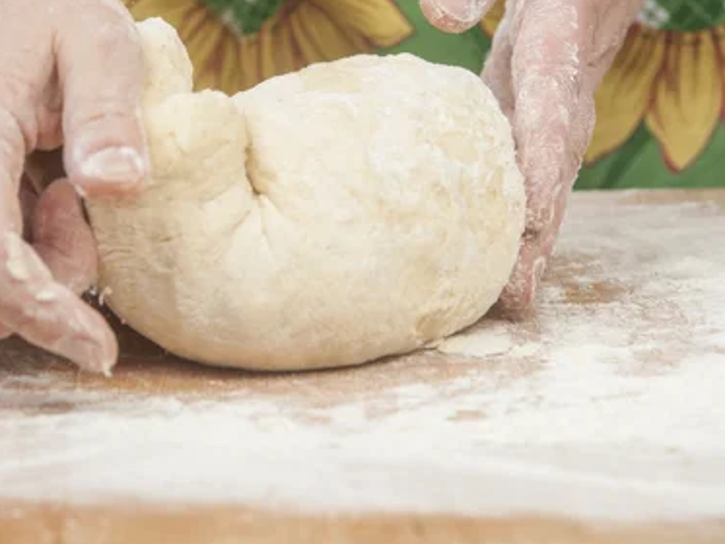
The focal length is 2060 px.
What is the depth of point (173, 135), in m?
0.769
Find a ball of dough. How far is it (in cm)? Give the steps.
Position in the image: (313, 210)
Endpoints: (100, 238), (519, 187)
Size in the image = √((519 - 100)² + (238 - 187)²) = 422 px
True size ≈ 16.5 cm
Distance from the camera = focal length · true size / size in the image = 2060 · 16.5 / 422 = 80.5 cm
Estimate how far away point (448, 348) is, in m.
0.840
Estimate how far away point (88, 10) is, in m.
0.778
